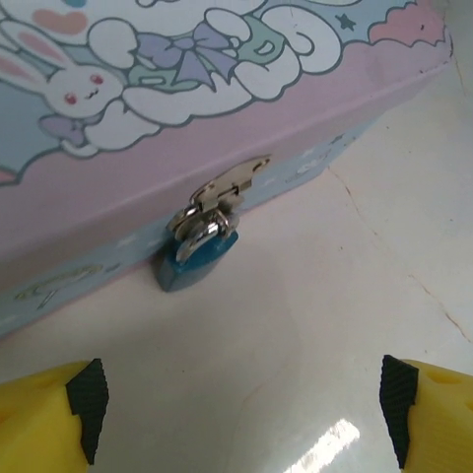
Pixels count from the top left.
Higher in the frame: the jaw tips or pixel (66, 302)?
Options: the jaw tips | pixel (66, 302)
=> pixel (66, 302)
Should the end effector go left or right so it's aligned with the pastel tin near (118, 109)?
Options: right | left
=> left
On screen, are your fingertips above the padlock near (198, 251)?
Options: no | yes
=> no
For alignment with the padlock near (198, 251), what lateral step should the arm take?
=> left by 1.3 cm
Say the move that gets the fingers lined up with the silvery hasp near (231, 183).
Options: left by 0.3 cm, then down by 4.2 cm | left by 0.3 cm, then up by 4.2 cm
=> left by 0.3 cm, then up by 4.2 cm
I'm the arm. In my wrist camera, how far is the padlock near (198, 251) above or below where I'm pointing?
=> up by 1.6 cm
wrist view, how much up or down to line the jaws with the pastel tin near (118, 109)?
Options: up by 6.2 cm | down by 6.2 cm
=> up by 6.2 cm
